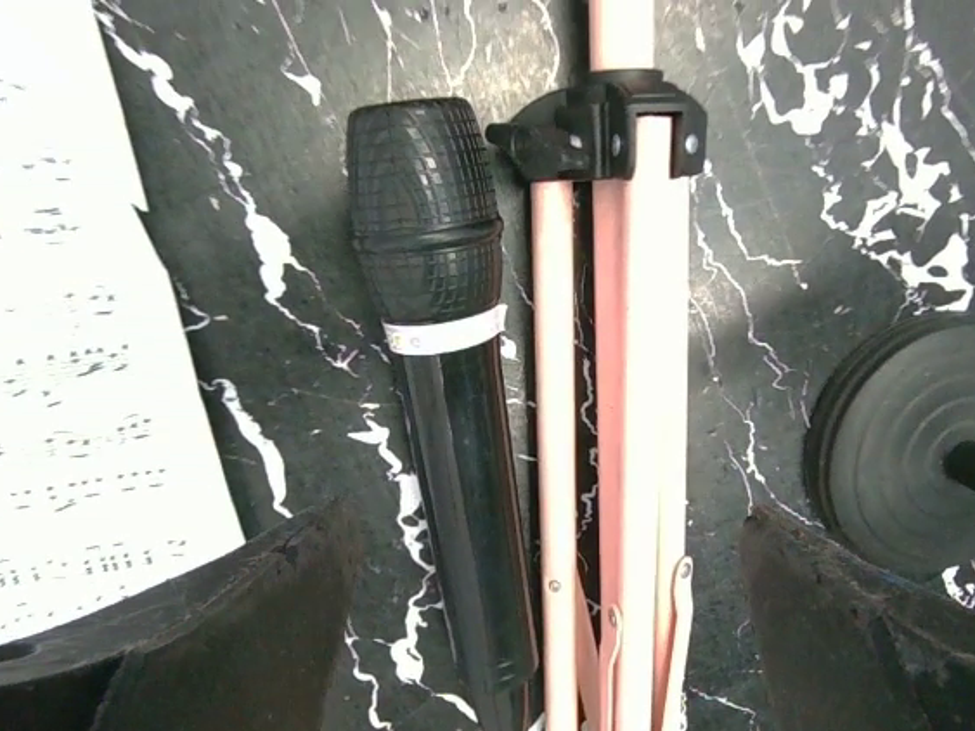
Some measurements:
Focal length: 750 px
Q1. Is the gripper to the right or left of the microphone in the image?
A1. right

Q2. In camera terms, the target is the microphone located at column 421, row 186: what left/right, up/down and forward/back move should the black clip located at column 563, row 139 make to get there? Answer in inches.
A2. 1.5 inches to the left, then 0.5 inches down, then 0.1 inches back

